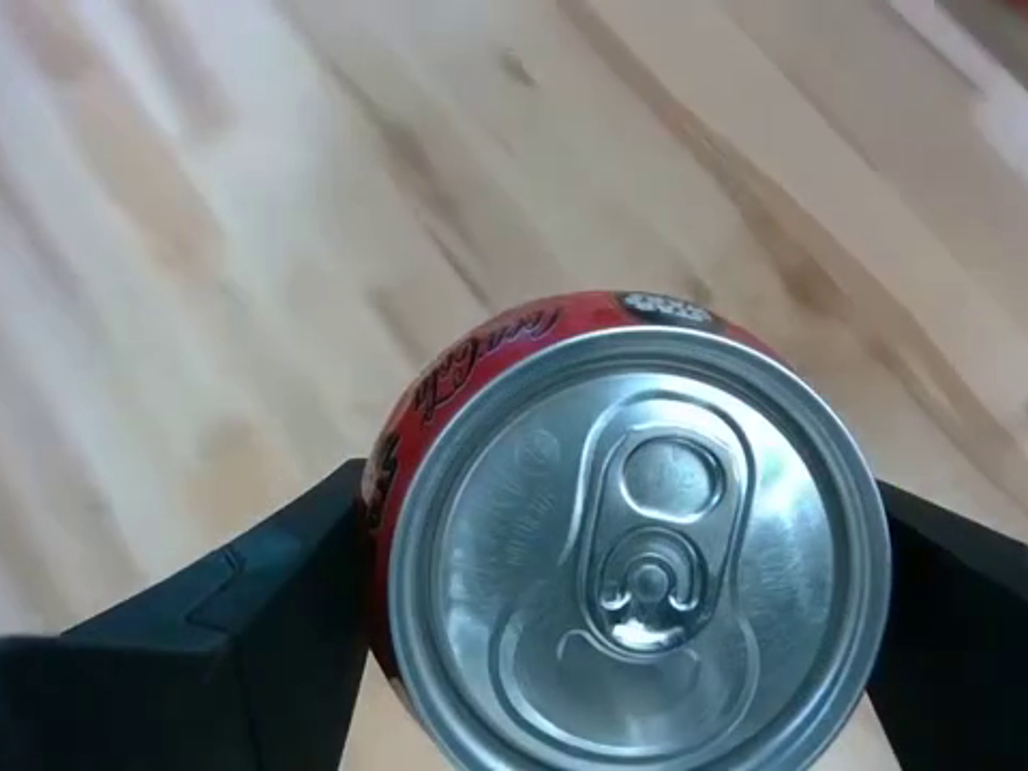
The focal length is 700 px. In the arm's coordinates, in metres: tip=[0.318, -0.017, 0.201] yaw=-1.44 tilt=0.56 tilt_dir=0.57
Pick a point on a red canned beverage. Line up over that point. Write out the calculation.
Red canned beverage: pixel (630, 581)
Spot straight below the gripper: (619, 496)
Gap right in the picture ≈ 0.007 m
Gap up in the picture ≈ -0.008 m
Picture right, in the arm's axes = (cos(yaw), sin(yaw)) = (cos(-1.44), sin(-1.44)) = (0.130, -0.991)
Picture up, in the arm's axes = (-sin(yaw), cos(yaw)) = (0.991, 0.130)
Move = gap right × picture right + gap up × picture up = 0.007 × (0.130, -0.991) + (-0.008) × (0.991, 0.130) = (-0.007, -0.008) m
New position = tip + move = (0.318, -0.017) + (-0.007, -0.008) = (0.311, -0.025) m
Distance to move = √((-0.007)² + (-0.008)²) = 0.011 m
Lined up to begin with (within 0.02 m)? 0.011 < 0.02, so yes
